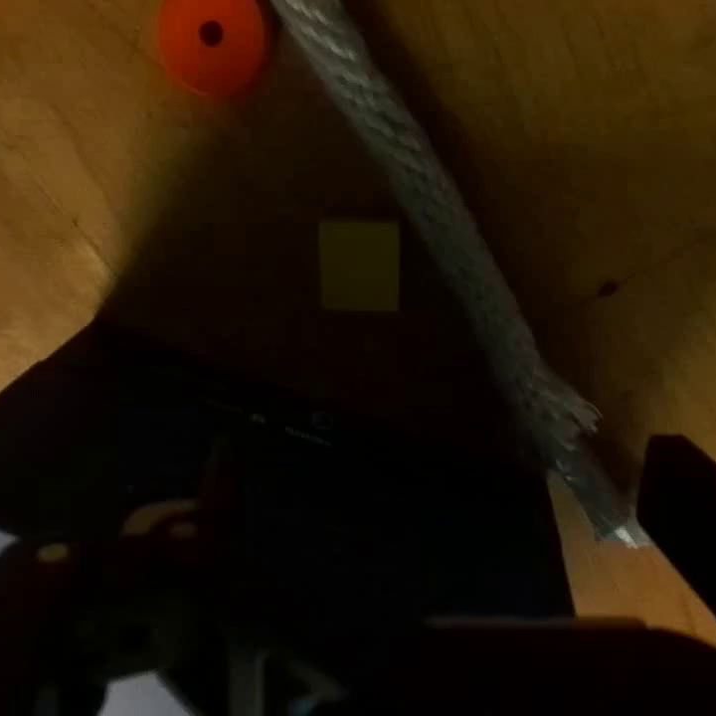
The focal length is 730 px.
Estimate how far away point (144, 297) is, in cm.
27.9
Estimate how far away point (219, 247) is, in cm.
26.5
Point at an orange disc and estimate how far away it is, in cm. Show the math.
Pixel: (214, 31)
Edge pixels: (159, 48), (268, 48)
Span in the image = 268 - 159 = 109 px
Real span ≈ 3.4 cm
Distance = focal length * real span / span in the image = 730 * 3.4 / 109 = 22.8 cm
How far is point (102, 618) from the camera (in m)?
0.110
